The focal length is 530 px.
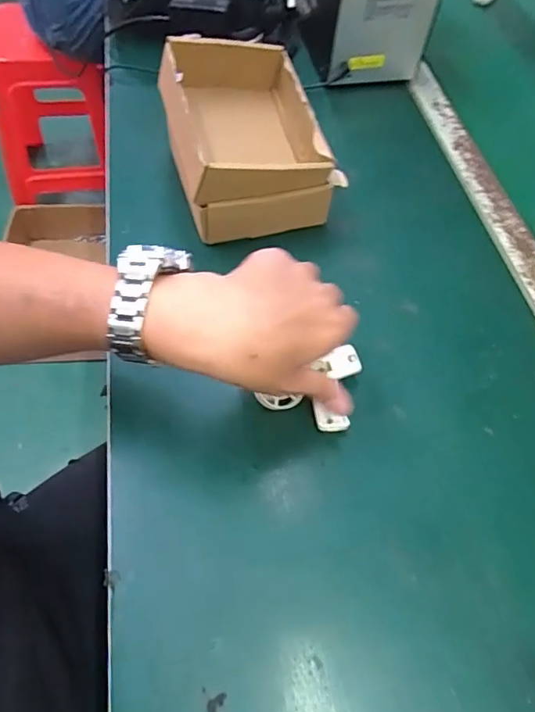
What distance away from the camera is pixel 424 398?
0.46 metres

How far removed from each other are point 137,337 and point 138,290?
0.03m

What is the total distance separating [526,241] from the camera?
565mm

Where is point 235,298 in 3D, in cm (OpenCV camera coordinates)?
(-1.9, -3.5, 31.7)

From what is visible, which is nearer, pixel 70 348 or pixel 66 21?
pixel 70 348

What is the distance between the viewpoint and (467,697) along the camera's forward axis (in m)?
0.35

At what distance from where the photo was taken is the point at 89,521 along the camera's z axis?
0.52m

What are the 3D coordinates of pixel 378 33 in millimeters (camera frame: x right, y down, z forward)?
(135, -395, 633)

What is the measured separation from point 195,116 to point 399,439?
36.6cm

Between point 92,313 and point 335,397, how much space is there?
18.3cm

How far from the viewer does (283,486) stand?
0.41 metres

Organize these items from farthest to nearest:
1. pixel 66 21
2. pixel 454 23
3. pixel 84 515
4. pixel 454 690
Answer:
pixel 66 21, pixel 454 23, pixel 84 515, pixel 454 690

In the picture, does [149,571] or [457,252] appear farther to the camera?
[457,252]

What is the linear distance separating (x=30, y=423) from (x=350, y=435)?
0.90m

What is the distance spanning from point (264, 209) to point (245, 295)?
216mm

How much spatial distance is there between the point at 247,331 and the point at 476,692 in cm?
27.0

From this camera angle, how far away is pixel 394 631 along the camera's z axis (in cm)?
36.5

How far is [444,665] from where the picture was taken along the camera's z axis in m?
0.36

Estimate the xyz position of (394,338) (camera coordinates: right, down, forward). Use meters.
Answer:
(0.117, -0.017, 0.491)

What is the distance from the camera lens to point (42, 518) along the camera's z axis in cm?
52.5

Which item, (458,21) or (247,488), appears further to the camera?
(458,21)

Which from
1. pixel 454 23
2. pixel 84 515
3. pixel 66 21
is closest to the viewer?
pixel 84 515

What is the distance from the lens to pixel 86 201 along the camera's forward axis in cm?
142.6
